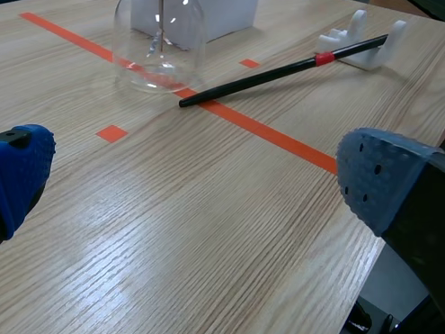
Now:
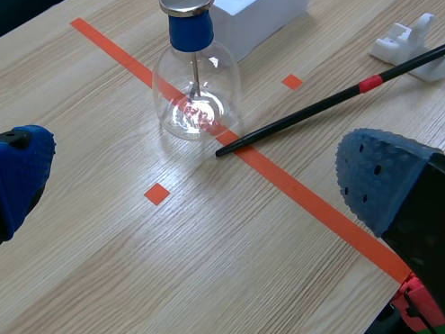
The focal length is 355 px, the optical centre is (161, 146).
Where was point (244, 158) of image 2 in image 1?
[210, 110]
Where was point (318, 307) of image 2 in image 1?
[321, 231]
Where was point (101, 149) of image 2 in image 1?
[44, 98]
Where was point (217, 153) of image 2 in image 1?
[180, 103]
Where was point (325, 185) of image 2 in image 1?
[300, 132]
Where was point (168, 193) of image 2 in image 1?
[125, 133]
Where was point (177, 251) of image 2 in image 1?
[139, 183]
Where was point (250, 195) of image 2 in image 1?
[221, 137]
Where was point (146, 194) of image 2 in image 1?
[98, 134]
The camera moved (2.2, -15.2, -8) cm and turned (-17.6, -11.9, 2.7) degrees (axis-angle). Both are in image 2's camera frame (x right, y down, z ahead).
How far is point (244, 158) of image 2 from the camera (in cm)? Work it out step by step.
Same point in image 1: (210, 110)
Lens distortion: small
With the camera's turn undone = (210, 110) rotated by (17.6, 11.9, -2.7) degrees = (292, -18)
Parallax in y = -18 - 158 = -176 px
Pixels from centre = -18 - 146 = -164 px
Depth = (focal length × move down - pixels from centre × move ahead) / parallax = (355 × (-15.2) - (-164) × (-8)) / (-176) = (-5396 - 1312) / (-176) = -6708 / (-176) = 38.1 cm
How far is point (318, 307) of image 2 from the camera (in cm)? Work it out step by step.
Same point in image 1: (321, 231)
Lens distortion: small
With the camera's turn undone = (321, 231) rotated by (17.6, 11.9, -2.7) degrees = (417, 113)
Parallax in y = 113 - 307 = -194 px
Pixels from centre = 113 - 146 = -33 px
Depth = (focal length × move down - pixels from centre × move ahead) / parallax = (355 × (-15.2) - (-33) × (-8)) / (-194) = (-5396 - 264) / (-194) = -5660 / (-194) = 29.2 cm
